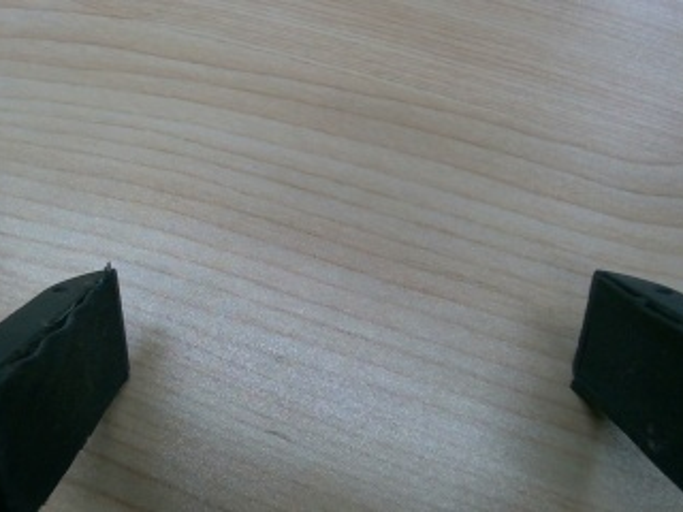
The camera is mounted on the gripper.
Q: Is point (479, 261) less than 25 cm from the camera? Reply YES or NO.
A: YES
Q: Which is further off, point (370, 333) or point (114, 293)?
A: point (370, 333)
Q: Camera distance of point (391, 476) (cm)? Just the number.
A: 9.1
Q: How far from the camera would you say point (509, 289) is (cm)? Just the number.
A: 10.9
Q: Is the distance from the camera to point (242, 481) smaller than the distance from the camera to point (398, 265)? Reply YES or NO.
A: YES
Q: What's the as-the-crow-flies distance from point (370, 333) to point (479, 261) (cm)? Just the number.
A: 3.2
